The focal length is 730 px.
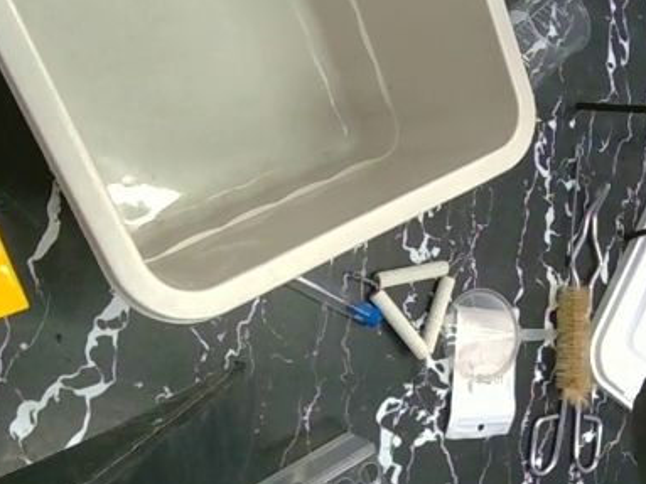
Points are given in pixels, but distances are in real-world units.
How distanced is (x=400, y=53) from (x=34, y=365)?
0.836 feet

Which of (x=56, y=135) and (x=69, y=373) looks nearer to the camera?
(x=56, y=135)

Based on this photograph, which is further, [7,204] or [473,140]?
[7,204]

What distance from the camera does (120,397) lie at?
1.371 ft

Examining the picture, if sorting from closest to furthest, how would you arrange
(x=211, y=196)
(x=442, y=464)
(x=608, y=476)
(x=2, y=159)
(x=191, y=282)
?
1. (x=191, y=282)
2. (x=2, y=159)
3. (x=211, y=196)
4. (x=442, y=464)
5. (x=608, y=476)

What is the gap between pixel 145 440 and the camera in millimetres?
106

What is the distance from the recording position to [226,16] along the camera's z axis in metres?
0.44

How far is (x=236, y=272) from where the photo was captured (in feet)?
0.99

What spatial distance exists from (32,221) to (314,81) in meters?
0.18

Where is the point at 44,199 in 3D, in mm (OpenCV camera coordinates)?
(-139, -20, 404)

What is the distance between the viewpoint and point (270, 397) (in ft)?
1.49

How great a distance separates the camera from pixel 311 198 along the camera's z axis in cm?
40.3

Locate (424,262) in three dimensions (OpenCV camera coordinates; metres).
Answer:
(0.070, 0.014, 0.497)

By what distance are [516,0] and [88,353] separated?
1.235ft

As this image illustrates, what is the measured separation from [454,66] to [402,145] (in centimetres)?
6.6

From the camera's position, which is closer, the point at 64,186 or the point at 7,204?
the point at 64,186

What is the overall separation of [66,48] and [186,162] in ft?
0.26

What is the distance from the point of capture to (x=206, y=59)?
433 mm

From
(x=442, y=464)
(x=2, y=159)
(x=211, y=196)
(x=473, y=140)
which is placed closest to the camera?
(x=473, y=140)

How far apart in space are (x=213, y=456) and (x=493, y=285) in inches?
16.53

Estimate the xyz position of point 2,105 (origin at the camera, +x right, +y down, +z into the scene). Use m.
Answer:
(-0.155, -0.066, 0.396)

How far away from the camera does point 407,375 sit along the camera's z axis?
495mm

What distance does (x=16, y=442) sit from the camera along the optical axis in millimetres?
396
